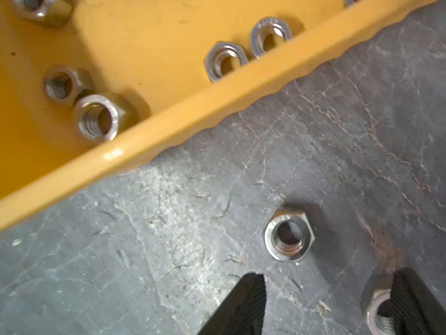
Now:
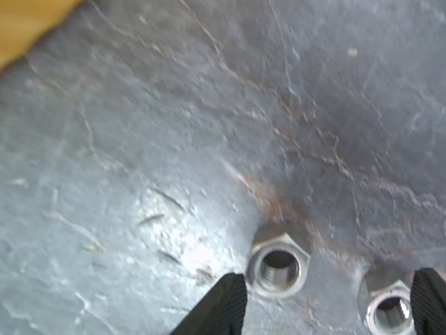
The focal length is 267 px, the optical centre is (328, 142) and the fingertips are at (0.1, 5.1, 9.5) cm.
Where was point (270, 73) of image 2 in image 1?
[408, 149]
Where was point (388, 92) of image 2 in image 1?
out of view
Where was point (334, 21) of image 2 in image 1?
out of view
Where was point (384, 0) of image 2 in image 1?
out of view
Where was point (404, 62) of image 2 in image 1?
out of view
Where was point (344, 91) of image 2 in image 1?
out of view
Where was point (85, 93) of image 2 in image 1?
[269, 139]
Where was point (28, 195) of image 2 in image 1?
[206, 207]
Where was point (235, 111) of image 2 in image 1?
[375, 173]
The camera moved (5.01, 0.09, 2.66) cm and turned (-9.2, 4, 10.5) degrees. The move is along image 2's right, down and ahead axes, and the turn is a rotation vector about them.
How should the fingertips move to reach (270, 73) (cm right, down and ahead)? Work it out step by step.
In image 1: (408, 149)
Lens distortion: small
Without the rotation = (408, 149) rotated by (9.2, -4, -10.5) degrees = (385, 93)
Disparity in x = 385 - 270 = 115 px
Pixels from centre = 385 - 328 = 57 px
Depth = (focal length * move right - pixels from centre * move ahead) / disparity = (267 * 5.01 - 57 * 2.66) / 115 = (1337.67 - 151.62) / 115 = 1186.05 / 115 = 10.3 cm
Right of the camera ~ -2.2 cm
Down from the camera ~ -2.5 cm
Offset = (right, down, depth) - fingertips = (-2.2, -2.5, 10.3) - (0.1, 5.1, 9.5) = (-2.3, -7.6, 0.8) cm
Would closing now pinch that exact spot? no
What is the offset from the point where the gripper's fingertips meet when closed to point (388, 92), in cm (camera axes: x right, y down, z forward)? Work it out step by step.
In image 1: out of view, so can't triangulate
Depth ~ 10.9 cm
Right of the camera = (x - centre x) * depth / focal length = (388 - 328) * 10.9 / 267 = 2.4 cm
Down from the camera = (y - centre y) * depth / focal length = (92 - 142) * 10.9 / 267 = -2.0 cm
Offset = (right, down, depth) - fingertips = (2.4, -2.0, 10.9) - (0.1, 5.1, 9.5) = (2.3, -7.1, 1.4) cm
Would closing now pinch that exact spot? no
